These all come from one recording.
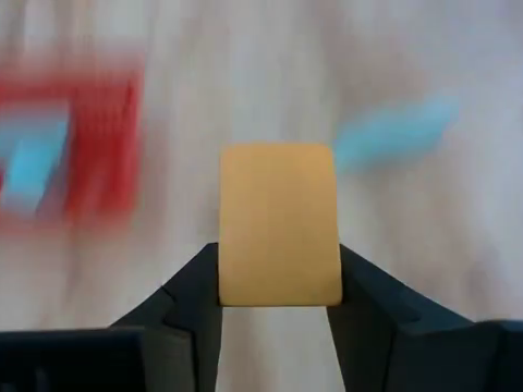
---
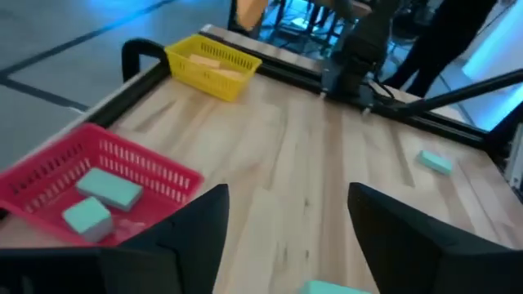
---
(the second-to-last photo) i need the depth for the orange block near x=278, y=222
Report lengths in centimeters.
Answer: roughly 9.5cm
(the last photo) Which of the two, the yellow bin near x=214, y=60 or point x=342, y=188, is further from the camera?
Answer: the yellow bin near x=214, y=60
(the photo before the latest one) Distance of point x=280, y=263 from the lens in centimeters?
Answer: roughly 9.2cm
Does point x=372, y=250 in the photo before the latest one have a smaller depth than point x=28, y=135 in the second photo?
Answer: yes
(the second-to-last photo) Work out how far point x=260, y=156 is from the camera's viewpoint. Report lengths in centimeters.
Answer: roughly 9.9cm
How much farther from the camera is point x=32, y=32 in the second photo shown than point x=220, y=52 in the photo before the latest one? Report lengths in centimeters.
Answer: 160.1cm
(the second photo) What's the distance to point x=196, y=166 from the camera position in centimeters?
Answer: roughly 36.6cm
